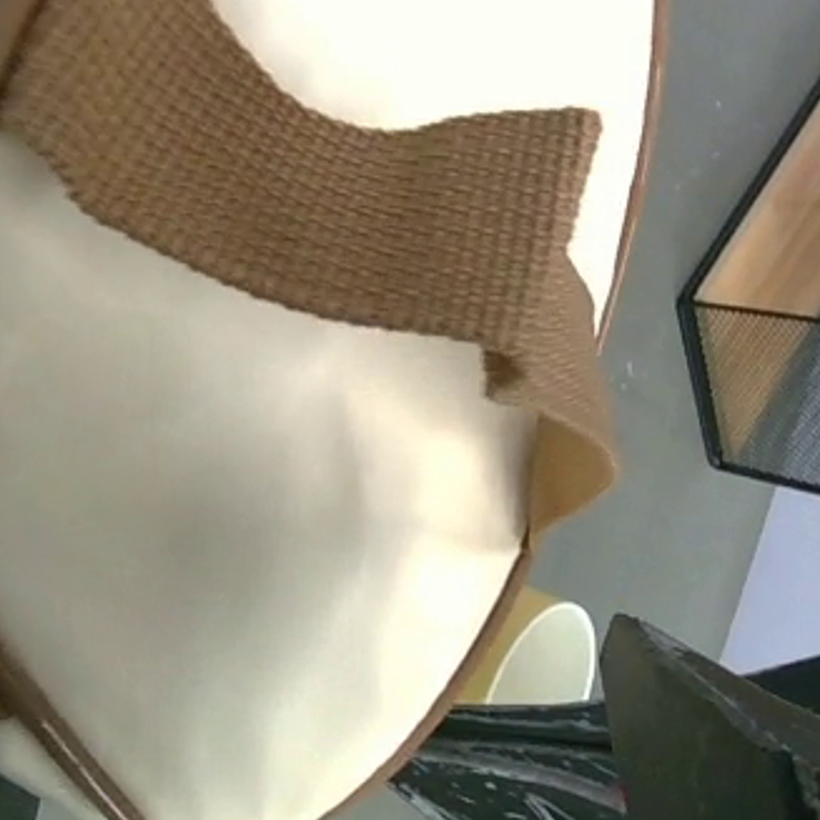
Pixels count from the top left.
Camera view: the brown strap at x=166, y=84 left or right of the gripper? Left
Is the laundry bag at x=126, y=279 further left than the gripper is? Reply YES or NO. YES
